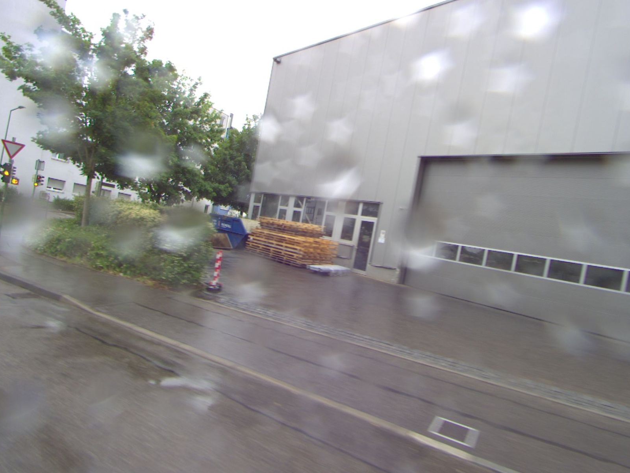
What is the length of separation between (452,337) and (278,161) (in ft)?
53.6

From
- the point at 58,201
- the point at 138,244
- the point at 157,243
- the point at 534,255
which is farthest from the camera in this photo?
the point at 58,201

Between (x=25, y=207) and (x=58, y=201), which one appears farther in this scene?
(x=58, y=201)

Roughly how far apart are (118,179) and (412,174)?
11.3m

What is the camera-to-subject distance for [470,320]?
995 centimetres

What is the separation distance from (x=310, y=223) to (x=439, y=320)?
11482mm

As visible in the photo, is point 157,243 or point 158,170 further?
point 158,170

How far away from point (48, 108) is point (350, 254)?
41.2ft

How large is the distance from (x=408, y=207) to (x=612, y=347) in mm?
8052

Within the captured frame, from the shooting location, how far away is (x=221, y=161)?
27752 millimetres

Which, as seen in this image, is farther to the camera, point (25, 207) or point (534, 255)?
point (25, 207)

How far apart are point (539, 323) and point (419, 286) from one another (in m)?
4.62

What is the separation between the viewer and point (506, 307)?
1310cm

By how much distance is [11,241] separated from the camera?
48.2ft

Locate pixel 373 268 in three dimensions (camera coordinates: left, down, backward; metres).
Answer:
(-2.46, 1.31, -16.52)

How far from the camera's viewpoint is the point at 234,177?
2885 centimetres

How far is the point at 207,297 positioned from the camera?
8272mm

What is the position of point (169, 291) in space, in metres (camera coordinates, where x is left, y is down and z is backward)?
(3.07, 1.12, -8.10)

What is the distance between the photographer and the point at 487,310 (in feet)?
40.7

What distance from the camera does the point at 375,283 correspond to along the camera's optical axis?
48.6 feet

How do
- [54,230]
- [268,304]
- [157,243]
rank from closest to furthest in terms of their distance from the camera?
1. [268,304]
2. [157,243]
3. [54,230]

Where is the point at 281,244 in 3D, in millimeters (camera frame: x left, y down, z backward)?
(1437, 331, -16551)

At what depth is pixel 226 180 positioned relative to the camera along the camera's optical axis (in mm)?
27485
